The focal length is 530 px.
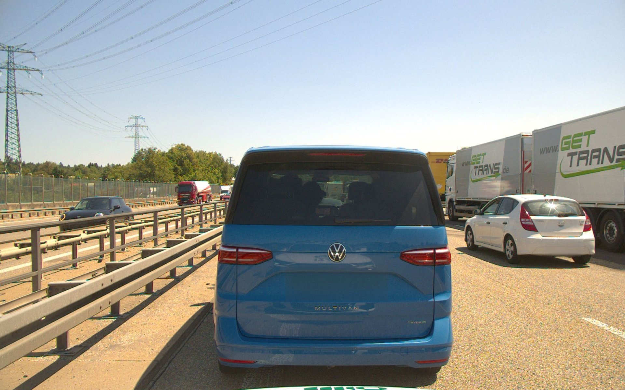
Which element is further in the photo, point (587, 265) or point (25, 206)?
point (25, 206)

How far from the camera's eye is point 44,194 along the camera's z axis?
47.9 m

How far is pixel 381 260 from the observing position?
3776mm

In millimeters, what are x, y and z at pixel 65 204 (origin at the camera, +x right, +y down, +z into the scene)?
(-24968, 1215, 51991)

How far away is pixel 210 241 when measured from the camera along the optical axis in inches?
393

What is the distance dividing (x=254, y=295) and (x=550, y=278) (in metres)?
7.44

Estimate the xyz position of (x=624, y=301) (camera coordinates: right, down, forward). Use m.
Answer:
(4.37, 1.49, 7.47)

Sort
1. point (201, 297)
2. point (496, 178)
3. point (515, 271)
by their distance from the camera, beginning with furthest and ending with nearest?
1. point (496, 178)
2. point (515, 271)
3. point (201, 297)

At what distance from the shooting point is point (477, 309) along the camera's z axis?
23.0 ft

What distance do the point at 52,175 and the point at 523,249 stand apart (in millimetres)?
48690

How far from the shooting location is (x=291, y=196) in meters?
3.98

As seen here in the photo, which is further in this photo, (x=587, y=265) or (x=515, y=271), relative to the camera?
(x=587, y=265)

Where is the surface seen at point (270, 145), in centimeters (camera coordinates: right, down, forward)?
(-37, -35, 416)

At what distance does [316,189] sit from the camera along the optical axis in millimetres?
3860

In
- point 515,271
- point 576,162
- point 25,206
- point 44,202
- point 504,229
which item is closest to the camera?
point 515,271

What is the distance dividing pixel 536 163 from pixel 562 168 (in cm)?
206

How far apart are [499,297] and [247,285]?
515 cm

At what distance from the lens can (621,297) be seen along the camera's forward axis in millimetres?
7792

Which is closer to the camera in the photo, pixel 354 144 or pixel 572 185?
pixel 354 144

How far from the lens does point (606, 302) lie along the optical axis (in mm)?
7458

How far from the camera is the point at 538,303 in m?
7.37

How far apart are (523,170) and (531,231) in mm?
8989

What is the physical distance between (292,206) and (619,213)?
41.8ft
